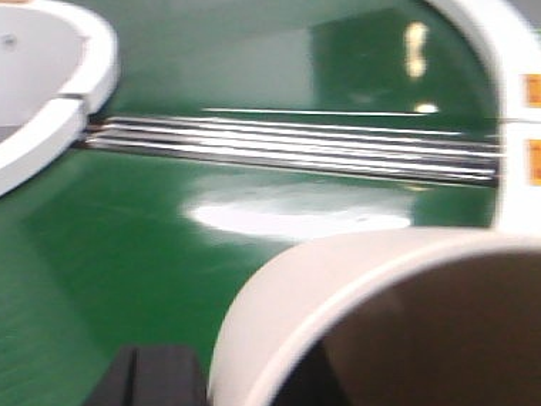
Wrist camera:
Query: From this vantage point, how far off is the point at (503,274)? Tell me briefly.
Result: Looks like 14.2 centimetres.
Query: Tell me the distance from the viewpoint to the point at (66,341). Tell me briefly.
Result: It's 58.4 centimetres away.
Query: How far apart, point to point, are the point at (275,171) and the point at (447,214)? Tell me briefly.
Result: About 18.8 centimetres.
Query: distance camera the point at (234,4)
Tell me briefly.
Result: About 117.1 centimetres.
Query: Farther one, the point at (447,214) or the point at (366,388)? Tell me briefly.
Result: The point at (447,214), it's more distant.
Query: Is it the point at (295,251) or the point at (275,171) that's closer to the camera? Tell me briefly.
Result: The point at (295,251), I think.
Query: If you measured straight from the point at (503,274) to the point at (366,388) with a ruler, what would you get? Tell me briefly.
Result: I'd say 6.1 centimetres.
